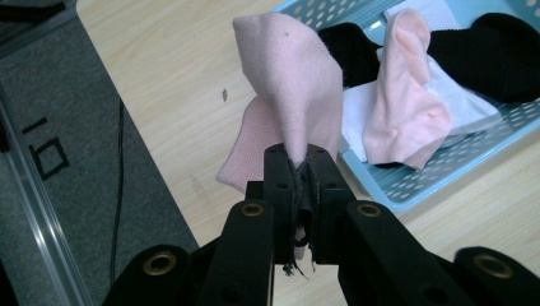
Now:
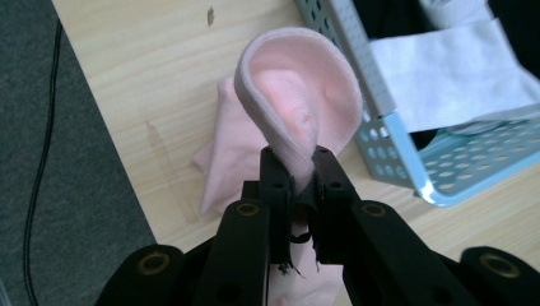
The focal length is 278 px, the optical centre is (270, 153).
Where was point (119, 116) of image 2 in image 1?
[172, 174]
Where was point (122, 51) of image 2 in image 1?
[170, 130]
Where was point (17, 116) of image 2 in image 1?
[97, 176]
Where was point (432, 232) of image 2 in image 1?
[425, 233]
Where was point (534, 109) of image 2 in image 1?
[486, 121]
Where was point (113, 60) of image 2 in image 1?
[165, 137]
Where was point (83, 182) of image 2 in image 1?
[150, 224]
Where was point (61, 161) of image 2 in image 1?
[132, 208]
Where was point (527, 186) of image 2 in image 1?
[511, 184]
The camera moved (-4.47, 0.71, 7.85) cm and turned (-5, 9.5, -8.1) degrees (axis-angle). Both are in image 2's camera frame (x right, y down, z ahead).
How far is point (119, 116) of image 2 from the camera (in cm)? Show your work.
In image 1: (172, 174)
Lens distortion: small
Corrected for the turn = (172, 174) rotated by (5, -9.5, 8.1) degrees = (116, 132)
Disparity in y = 132 - 116 = 16 px
Pixels from centre = 132 - 153 = -21 px
Depth = (focal length × move down - pixels from centre × move ahead) / disparity = (278 × 0.71 - (-21) × 7.85) / 16 = (197.38 - (-164.85)) / 16 = 362.23 / 16 = 22.6 cm
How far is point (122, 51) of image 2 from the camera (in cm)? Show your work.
In image 1: (170, 130)
Lens distortion: small
Corrected for the turn = (170, 130) rotated by (5, -9.5, 8.1) degrees = (119, 84)
Disparity in y = 84 - 51 = 33 px
Pixels from centre = 84 - 153 = -69 px
Depth = (focal length × move down - pixels from centre × move ahead) / disparity = (278 × 0.71 - (-69) × 7.85) / 33 = (197.38 - (-541.65)) / 33 = 739.03 / 33 = 22.4 cm
